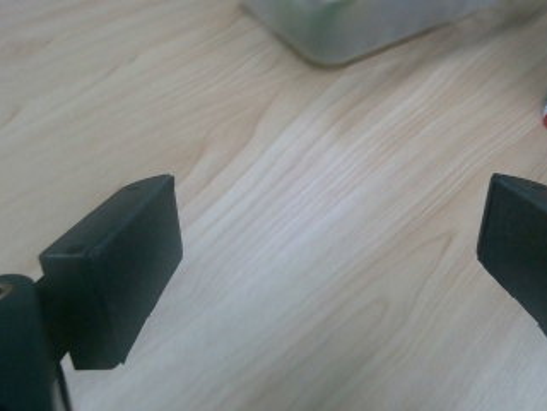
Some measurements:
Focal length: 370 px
> What is the distance between the camera and the point at (x=103, y=52) (cm)? No need to be exact. Just the number.
27
> Is the separation between the point at (x=176, y=276) and the camera under 7 cm?
No
> depth from camera for the point at (x=127, y=161)
(Unit: cm) No need to be exact. Just the number.
21
> distance camera the point at (x=211, y=393)
(Unit: cm) No need to be exact. Just the number.
14
> Who's farther from the camera here, the point at (x=344, y=393) or the point at (x=5, y=307)?
point at (x=344, y=393)
> Distance between the point at (x=127, y=161) and the point at (x=274, y=141) please
(Unit: cm) No need to be exact. Just the number.
8
> From this vantage point, how far off is the point at (x=274, y=141) (cm)? No need to be exact. Just the number.
21
